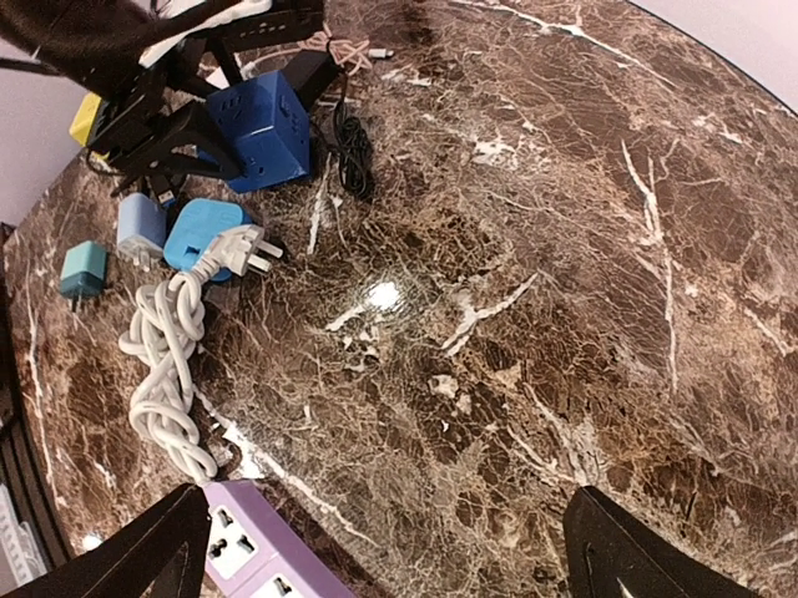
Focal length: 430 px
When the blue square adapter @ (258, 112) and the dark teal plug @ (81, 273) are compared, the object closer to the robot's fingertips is the blue square adapter.
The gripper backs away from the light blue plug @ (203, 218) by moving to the right.
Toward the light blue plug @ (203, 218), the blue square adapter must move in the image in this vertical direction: down.
